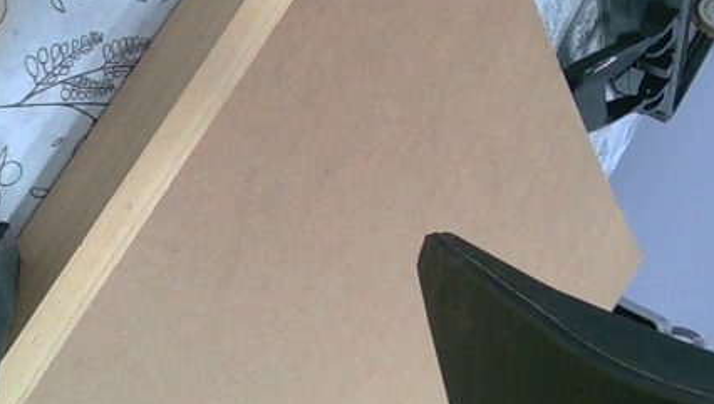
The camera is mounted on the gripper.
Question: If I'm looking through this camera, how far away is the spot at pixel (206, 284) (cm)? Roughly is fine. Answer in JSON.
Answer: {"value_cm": 19}

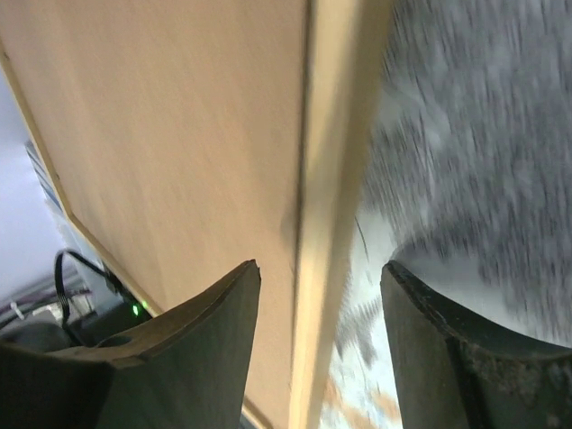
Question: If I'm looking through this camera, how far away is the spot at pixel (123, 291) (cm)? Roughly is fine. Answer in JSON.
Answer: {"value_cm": 48}

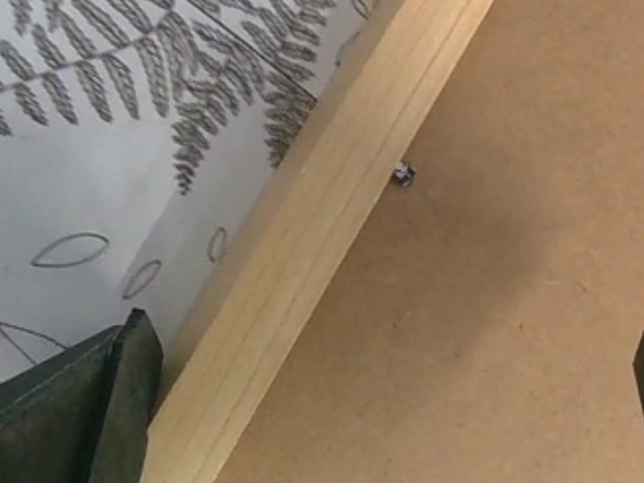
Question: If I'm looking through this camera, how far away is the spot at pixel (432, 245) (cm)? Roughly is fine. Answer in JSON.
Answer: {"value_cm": 17}

